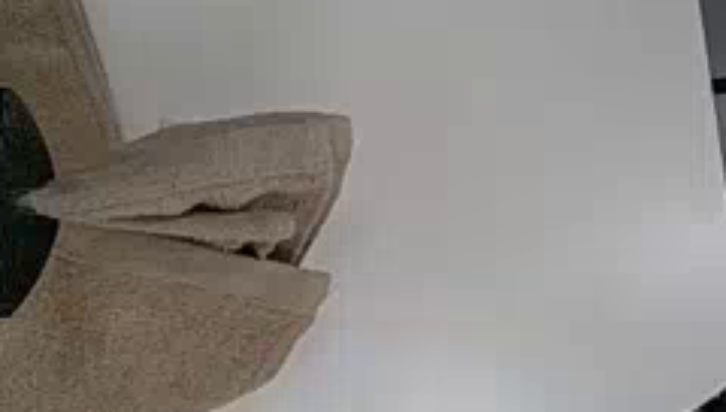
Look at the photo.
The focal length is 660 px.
Operator: i need the depth for the spot at (237,322)
1) 193.5 cm 2) 30.0 cm 3) 55.8 cm 4) 103.9 cm
Robot: 2)
Operator: how about the spot at (609,274), is it farther than 33 cm from the camera
1) No 2) Yes
Robot: 2)
Operator: How much further from the camera does the spot at (688,225) appear to be than the spot at (452,101)?
1) 6.0 cm 2) 9.0 cm 3) 13.7 cm
Robot: 3)
Operator: Answer this for the image: the spot at (382,22) closer to the camera than the spot at (546,313)?
1) Yes 2) No
Robot: 1)
Operator: How far from the camera would you say the spot at (467,313) is?
1) 41.6 cm 2) 90.5 cm
Robot: 1)
